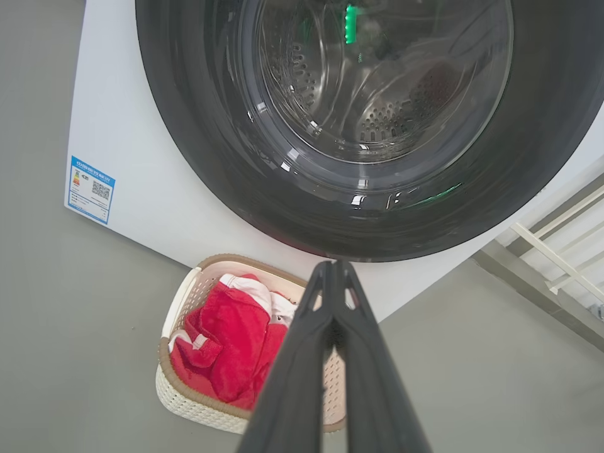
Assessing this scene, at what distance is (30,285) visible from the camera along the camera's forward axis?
487mm

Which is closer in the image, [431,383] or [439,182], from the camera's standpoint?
[439,182]

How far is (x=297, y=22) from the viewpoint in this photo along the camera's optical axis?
0.366 m

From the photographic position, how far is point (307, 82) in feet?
1.334

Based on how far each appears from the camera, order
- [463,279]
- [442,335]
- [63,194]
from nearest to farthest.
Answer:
[63,194], [442,335], [463,279]

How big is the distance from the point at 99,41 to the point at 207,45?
0.153 m

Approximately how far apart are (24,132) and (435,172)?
799mm

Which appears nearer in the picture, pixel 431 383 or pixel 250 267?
pixel 250 267

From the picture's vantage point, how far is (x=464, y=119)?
1.182 ft

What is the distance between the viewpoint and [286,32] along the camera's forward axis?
37.2 centimetres

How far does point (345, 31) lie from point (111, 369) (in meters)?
0.561

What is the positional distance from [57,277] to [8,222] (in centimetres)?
13.1

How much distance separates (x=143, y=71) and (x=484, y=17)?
0.406 meters

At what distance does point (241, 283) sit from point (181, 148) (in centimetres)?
22.4

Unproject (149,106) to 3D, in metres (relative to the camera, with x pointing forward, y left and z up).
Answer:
(0.426, 0.204, 0.161)

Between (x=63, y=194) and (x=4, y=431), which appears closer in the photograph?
(x=4, y=431)

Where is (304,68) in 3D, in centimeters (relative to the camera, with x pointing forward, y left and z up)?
(39.8, -0.4, 20.8)

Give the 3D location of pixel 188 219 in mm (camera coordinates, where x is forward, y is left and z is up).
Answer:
(537, 188, 12)

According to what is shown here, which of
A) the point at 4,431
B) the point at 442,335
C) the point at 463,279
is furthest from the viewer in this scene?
the point at 463,279

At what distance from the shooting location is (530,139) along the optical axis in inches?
12.53

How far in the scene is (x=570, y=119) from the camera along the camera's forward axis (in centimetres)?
28.9

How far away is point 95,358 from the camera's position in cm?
46.7

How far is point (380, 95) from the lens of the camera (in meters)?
0.393
